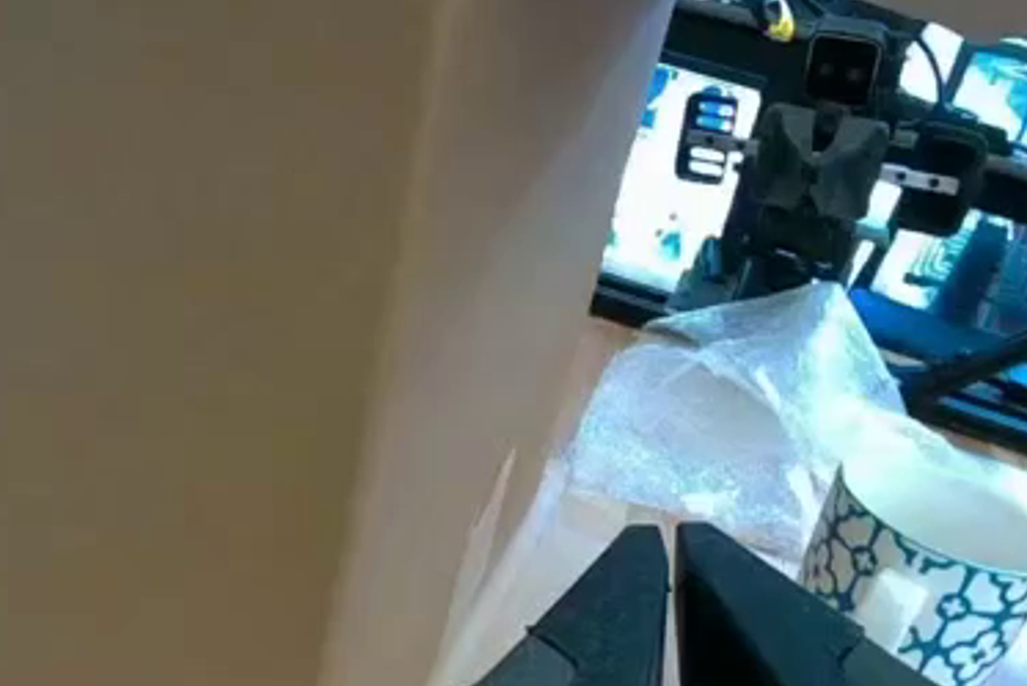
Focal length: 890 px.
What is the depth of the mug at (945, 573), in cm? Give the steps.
Real size ≈ 7.8 cm
Edge pixels: (827, 499), (1023, 622)
Size in the image = √((1023 - 827)² + (622 - 499)²) = 231 px
Distance from the camera = focal length × real size / size in the image = 890 × 7.8 / 231 = 30.1 cm
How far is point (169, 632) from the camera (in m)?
0.195
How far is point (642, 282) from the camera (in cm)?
74.7
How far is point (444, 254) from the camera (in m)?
0.172
